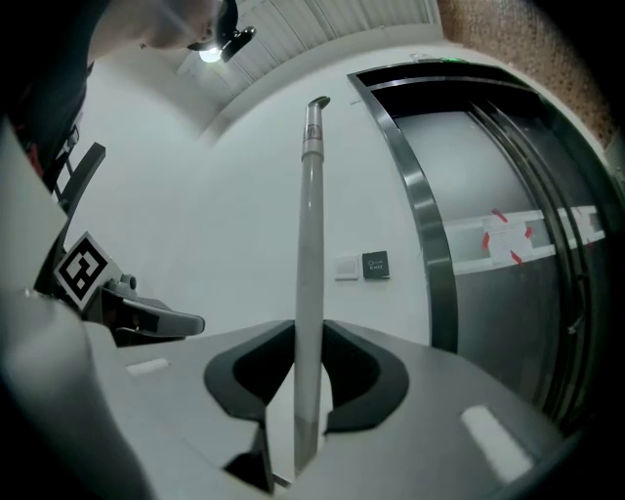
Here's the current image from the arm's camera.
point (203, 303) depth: 0.835 m
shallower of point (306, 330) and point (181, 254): point (306, 330)
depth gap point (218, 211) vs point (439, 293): 0.738 m
